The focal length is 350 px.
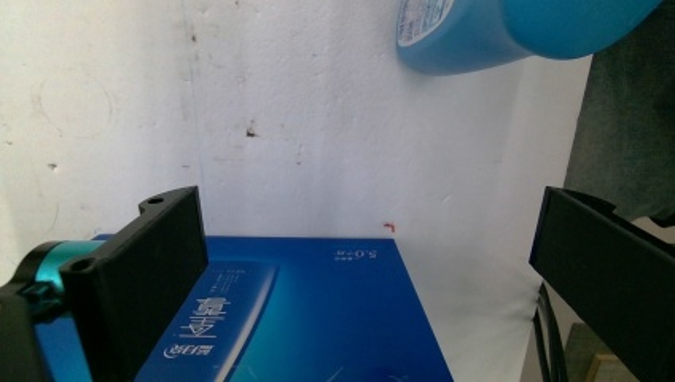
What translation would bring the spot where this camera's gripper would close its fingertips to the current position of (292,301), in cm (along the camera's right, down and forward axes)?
(-3.7, 5.9, 9.3)

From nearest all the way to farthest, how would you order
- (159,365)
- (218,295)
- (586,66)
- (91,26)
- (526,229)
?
(159,365)
(218,295)
(91,26)
(586,66)
(526,229)

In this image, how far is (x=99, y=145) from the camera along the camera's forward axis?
0.851 ft

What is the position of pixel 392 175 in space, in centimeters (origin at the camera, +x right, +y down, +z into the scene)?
(4.4, -1.2, 27.8)

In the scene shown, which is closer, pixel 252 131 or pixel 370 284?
pixel 370 284

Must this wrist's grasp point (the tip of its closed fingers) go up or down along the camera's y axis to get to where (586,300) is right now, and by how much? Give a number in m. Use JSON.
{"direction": "down", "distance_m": 0.018}

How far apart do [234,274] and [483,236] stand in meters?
0.206

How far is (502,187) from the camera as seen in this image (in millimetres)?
285

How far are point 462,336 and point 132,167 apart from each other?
0.325m

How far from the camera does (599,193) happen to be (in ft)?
1.168

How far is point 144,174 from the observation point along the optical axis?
0.267m

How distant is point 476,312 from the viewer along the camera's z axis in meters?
0.322

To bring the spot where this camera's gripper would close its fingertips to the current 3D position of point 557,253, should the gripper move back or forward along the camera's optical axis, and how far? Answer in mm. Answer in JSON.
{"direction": "back", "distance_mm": 26}

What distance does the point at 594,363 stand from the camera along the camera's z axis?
4.299 ft

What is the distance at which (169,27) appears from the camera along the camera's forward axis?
0.781ft

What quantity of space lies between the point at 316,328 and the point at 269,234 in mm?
117

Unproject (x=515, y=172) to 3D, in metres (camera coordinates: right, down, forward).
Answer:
(0.145, -0.015, 0.282)

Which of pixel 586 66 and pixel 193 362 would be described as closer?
pixel 193 362

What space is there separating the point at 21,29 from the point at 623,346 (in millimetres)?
349

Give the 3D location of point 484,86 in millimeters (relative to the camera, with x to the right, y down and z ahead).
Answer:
(111, -79, 260)

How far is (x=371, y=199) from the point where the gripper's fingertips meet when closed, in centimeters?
17.0

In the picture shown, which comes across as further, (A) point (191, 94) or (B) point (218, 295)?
(A) point (191, 94)

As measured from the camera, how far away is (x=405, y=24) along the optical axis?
220mm

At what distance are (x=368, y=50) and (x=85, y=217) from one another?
0.844 ft

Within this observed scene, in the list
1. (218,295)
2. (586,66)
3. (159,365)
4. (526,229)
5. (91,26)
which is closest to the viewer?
(159,365)

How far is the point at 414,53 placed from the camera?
8.13 inches

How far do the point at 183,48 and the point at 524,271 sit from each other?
0.334 m
